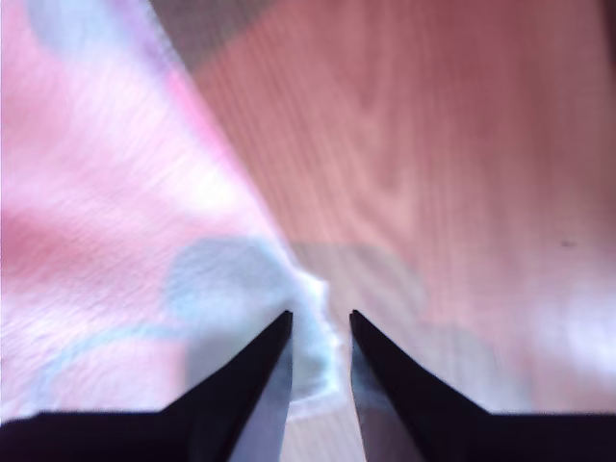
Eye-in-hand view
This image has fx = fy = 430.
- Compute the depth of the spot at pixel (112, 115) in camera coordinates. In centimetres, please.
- 14.7 cm
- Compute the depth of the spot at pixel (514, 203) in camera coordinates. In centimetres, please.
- 20.0 cm
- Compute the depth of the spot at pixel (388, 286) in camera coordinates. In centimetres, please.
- 18.3 cm
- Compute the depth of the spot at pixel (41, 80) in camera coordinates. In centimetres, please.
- 13.9 cm
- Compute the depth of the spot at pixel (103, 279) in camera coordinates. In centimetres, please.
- 14.8 cm
